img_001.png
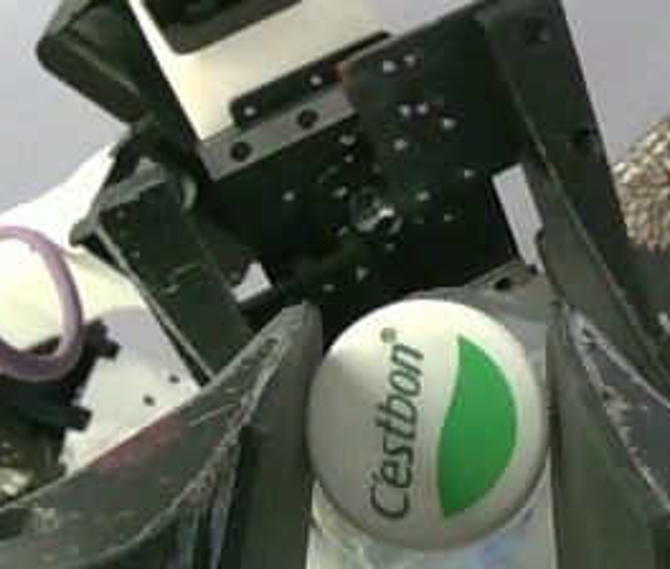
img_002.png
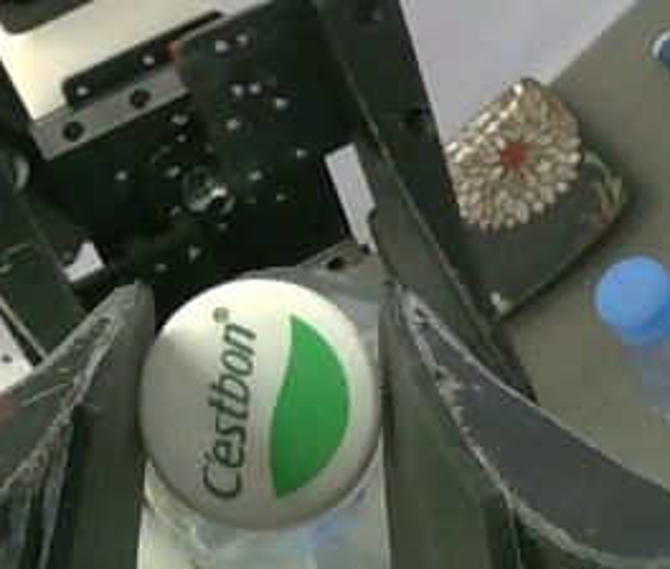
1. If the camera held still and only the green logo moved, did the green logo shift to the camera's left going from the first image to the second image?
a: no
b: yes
b
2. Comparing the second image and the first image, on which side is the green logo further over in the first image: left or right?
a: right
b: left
a
